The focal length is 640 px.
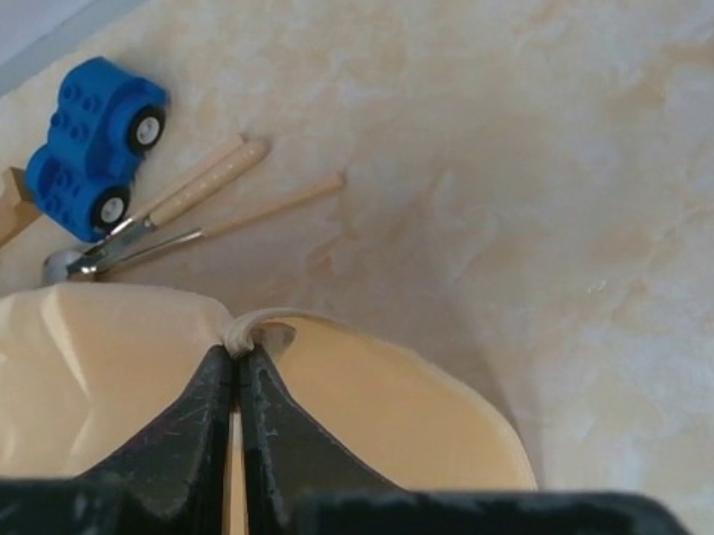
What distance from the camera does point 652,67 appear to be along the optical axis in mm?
265

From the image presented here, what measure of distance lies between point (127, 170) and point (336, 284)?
13.3 cm

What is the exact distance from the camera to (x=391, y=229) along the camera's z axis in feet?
0.974

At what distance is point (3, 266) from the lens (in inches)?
15.05

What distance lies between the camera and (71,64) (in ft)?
1.214

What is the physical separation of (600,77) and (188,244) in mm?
206

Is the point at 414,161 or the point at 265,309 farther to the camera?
the point at 265,309

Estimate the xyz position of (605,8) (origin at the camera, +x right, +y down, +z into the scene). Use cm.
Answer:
(9.7, -10.3, 27.1)

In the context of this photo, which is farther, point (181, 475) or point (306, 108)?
point (306, 108)

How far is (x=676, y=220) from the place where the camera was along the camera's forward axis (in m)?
0.260

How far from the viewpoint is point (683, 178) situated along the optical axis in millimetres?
260

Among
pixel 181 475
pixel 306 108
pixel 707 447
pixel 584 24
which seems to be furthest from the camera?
pixel 306 108

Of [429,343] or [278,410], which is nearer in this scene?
[278,410]

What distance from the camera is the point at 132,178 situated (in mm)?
348

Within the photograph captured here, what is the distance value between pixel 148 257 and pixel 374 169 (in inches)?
5.36

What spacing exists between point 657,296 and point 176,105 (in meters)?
0.247

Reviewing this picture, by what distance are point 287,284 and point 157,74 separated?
14.4 cm

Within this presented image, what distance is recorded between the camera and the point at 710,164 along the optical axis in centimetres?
25.7

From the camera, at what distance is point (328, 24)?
1.023ft

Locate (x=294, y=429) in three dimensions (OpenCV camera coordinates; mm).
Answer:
(-9, 24, 94)

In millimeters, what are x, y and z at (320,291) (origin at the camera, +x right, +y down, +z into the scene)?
(-19, 12, 307)

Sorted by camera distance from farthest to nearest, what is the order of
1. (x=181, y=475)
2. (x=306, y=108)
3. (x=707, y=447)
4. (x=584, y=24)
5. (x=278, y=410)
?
(x=306, y=108), (x=584, y=24), (x=707, y=447), (x=278, y=410), (x=181, y=475)

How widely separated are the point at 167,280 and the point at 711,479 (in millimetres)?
255
